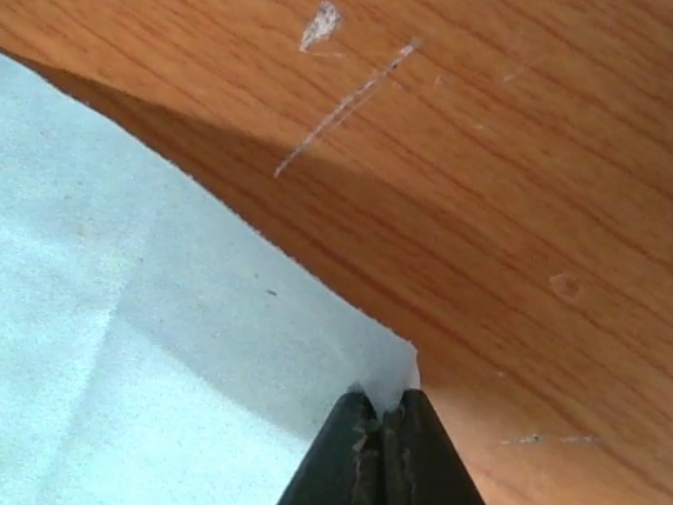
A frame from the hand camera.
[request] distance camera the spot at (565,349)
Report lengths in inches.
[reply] 4.0 inches
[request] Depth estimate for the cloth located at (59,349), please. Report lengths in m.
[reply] 0.115 meters
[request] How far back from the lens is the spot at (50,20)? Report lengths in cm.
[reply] 10.2 centimeters
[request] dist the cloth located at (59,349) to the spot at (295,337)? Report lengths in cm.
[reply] 4.1 centimeters
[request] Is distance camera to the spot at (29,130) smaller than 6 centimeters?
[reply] No
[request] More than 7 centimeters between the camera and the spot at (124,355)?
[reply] Yes
